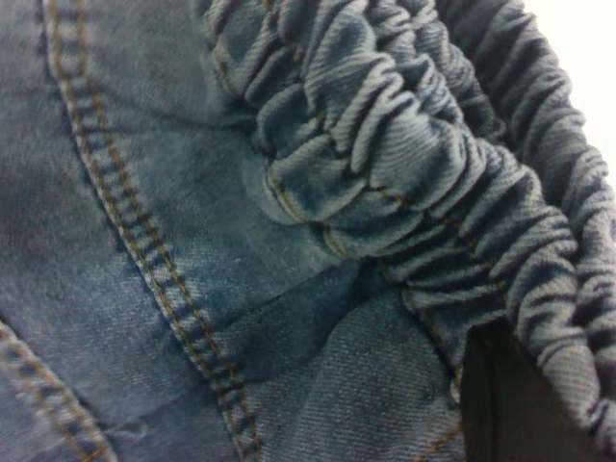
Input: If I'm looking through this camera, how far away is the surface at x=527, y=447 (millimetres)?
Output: about 82 millimetres
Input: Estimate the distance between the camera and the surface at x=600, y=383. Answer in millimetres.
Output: about 100 millimetres
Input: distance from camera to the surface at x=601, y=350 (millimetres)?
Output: about 109 millimetres
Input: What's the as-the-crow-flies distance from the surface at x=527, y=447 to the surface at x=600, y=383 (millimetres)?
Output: about 26 millimetres
